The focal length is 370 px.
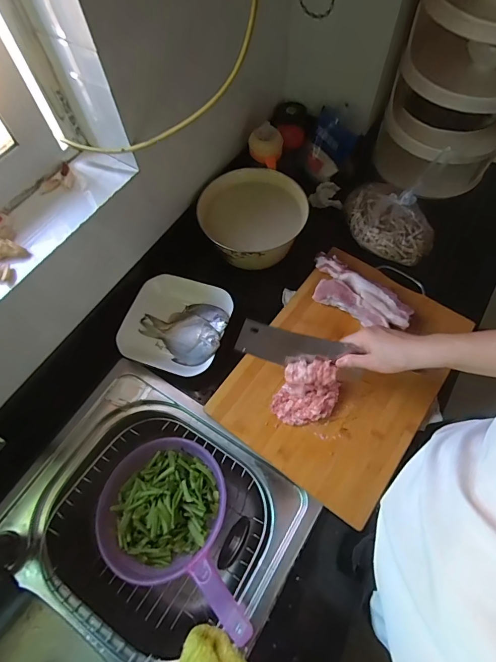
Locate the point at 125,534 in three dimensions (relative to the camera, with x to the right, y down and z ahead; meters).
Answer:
(-0.199, 0.329, 0.599)

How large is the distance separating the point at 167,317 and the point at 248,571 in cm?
43.4

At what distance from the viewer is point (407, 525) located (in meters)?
0.372

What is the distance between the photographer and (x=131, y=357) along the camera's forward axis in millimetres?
629

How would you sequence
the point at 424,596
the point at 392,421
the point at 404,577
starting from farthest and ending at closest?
the point at 392,421 → the point at 404,577 → the point at 424,596

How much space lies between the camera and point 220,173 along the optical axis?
73.2cm

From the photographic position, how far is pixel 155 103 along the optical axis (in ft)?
1.808

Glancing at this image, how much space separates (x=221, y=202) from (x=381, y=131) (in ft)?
1.221

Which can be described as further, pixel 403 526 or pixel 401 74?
pixel 401 74

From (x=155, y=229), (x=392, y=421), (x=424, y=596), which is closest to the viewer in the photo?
(x=424, y=596)

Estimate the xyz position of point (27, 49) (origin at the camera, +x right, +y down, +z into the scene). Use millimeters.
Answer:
(-272, -346, 456)

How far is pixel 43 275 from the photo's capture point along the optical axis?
671 mm

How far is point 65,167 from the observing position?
0.562m

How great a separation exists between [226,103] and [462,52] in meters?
0.427

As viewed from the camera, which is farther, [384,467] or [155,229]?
[155,229]

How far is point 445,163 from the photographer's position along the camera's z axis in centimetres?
72.5

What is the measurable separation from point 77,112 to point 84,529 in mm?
633

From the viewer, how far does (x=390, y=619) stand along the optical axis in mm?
370

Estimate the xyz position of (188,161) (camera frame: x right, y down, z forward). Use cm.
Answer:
(-10.9, -31.1, 67.9)

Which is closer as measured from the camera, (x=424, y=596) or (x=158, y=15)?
(x=424, y=596)

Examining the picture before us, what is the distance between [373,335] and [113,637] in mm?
552

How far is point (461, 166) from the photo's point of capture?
0.734 metres

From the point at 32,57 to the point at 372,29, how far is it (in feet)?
1.543
